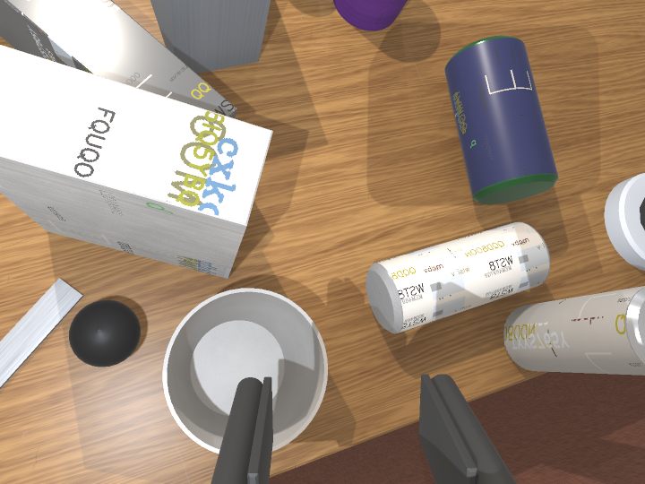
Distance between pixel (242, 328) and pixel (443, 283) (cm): 14.7
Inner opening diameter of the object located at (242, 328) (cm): 8.8
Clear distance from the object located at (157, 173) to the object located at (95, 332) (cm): 3.6
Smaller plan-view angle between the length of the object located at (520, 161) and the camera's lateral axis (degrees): 81
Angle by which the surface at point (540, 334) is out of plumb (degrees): 0
